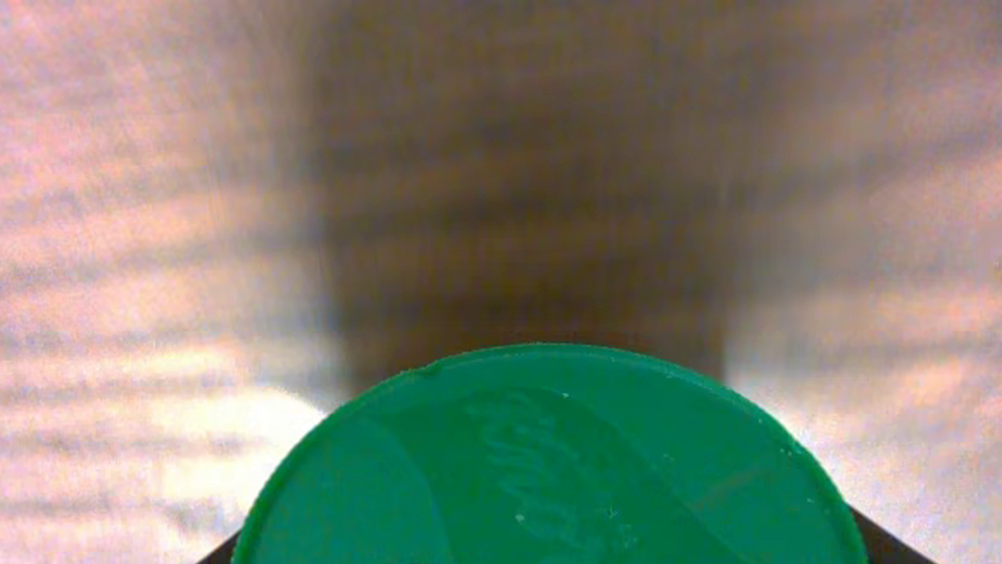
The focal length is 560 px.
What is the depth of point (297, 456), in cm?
6.3
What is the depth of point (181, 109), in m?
0.096
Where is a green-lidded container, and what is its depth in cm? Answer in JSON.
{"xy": [547, 482], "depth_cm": 6.0}
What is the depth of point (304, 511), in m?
0.060
